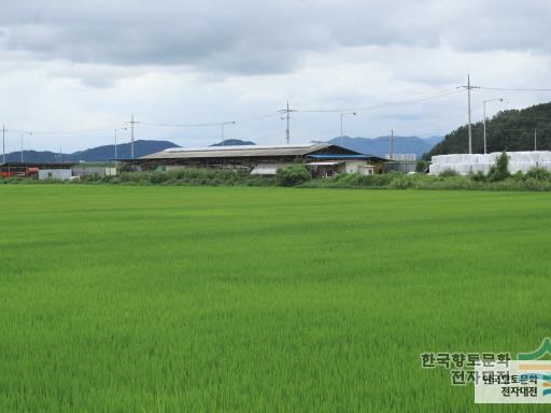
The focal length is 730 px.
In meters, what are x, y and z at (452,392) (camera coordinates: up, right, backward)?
(-1.24, 1.19, -4.91)

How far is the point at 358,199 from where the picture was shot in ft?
121

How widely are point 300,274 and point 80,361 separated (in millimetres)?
5088

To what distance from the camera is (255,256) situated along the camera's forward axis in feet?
41.0

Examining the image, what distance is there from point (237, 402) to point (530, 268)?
7.46 meters

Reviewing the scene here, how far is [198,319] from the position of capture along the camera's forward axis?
23.7ft

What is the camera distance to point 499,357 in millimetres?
5621

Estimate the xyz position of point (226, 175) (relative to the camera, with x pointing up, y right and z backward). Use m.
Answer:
(3.06, -4.89, -72.66)

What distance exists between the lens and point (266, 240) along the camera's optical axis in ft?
50.7

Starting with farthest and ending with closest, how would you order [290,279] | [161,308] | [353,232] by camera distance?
[353,232]
[290,279]
[161,308]

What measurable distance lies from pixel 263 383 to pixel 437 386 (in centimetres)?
119

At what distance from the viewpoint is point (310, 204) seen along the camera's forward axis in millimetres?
31619

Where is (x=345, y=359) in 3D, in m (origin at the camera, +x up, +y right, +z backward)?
(-1.19, 0.55, -5.67)

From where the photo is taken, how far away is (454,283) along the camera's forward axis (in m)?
9.48

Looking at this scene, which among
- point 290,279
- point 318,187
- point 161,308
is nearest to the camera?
point 161,308

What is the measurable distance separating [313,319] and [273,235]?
9.66 m

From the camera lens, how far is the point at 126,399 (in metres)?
4.75

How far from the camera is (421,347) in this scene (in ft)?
19.8

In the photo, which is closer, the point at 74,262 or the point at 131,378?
the point at 131,378

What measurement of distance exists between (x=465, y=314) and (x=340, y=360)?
7.36 feet

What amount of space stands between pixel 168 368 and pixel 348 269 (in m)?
5.77

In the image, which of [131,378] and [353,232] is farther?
[353,232]

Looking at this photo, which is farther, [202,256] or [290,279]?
[202,256]
